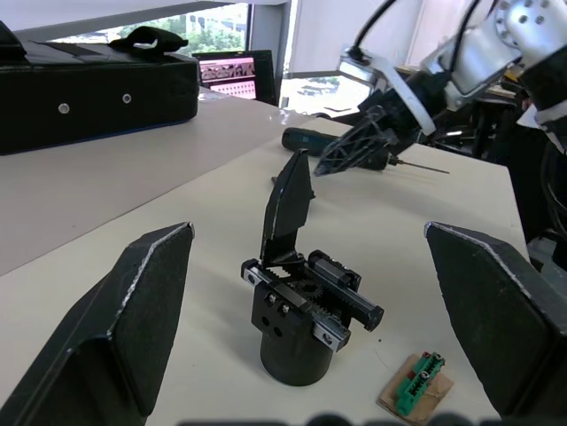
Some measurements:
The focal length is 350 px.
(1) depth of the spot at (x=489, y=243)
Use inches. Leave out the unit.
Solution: 3.0
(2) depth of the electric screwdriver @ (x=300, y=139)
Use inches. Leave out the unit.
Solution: 21.1
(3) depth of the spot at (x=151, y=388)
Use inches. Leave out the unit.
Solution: 2.8
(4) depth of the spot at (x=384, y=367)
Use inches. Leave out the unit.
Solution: 9.1
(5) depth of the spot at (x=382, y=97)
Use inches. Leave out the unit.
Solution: 12.9
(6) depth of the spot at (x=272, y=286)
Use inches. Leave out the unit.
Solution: 7.8
